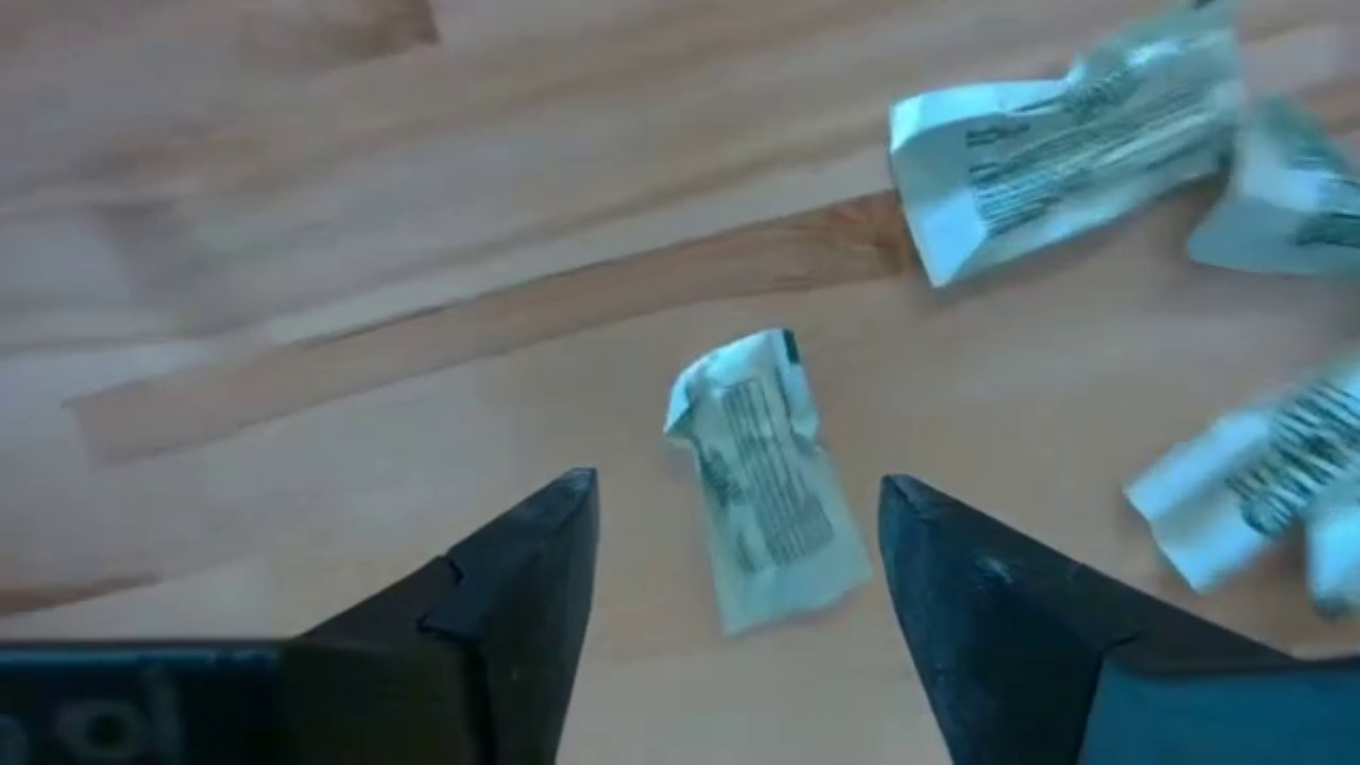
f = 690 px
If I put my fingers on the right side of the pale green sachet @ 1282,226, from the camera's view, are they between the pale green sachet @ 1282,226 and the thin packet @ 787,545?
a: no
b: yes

a: no

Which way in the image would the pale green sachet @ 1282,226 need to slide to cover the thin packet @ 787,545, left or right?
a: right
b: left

b: left

